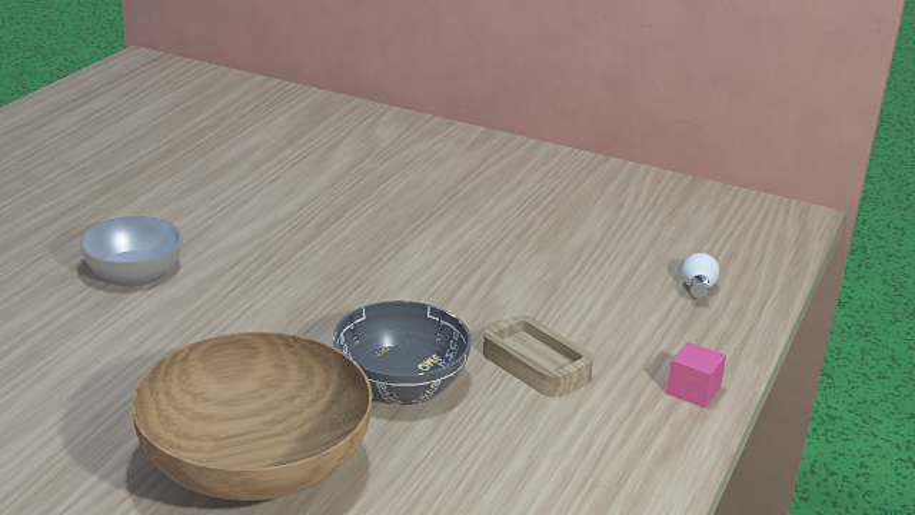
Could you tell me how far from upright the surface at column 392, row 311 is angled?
10°

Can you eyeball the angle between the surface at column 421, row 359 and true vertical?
90°

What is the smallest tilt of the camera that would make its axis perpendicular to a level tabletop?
61°

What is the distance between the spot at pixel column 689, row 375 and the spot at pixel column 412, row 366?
22.7 centimetres

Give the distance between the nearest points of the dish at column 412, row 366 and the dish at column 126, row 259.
19.9 centimetres

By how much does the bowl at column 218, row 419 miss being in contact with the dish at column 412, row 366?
1.6 centimetres

